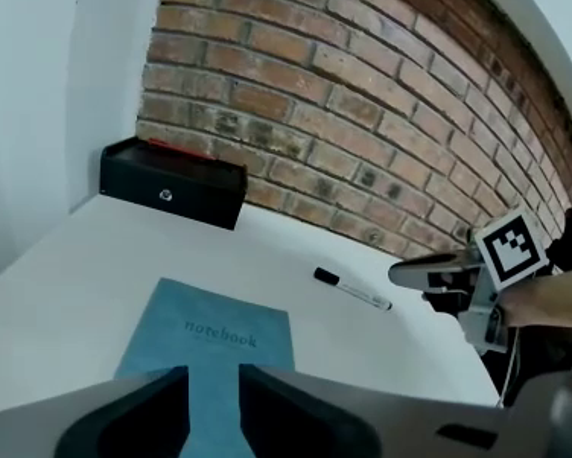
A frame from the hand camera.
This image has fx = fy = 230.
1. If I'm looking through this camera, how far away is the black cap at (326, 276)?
about 368 mm
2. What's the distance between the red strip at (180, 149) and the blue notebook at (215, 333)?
about 369 mm
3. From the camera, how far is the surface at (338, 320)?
about 305 mm
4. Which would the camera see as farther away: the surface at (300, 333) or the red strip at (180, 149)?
the red strip at (180, 149)
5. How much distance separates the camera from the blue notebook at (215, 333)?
about 190 mm
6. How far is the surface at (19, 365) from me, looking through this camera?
about 75 mm
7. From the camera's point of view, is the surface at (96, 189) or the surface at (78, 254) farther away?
the surface at (96, 189)
